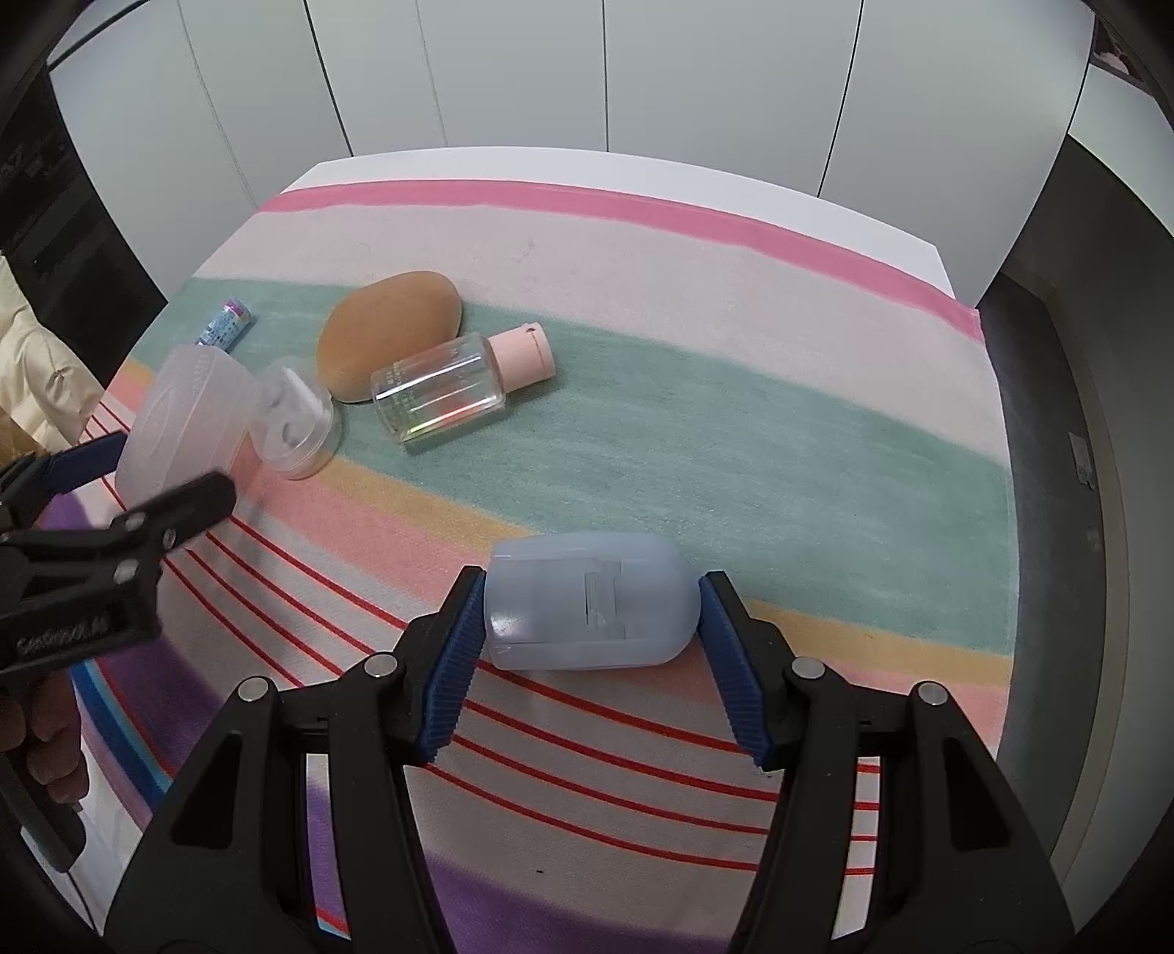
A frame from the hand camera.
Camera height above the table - 12.9 cm
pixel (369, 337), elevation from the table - 1.6 cm
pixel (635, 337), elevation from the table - 0.0 cm
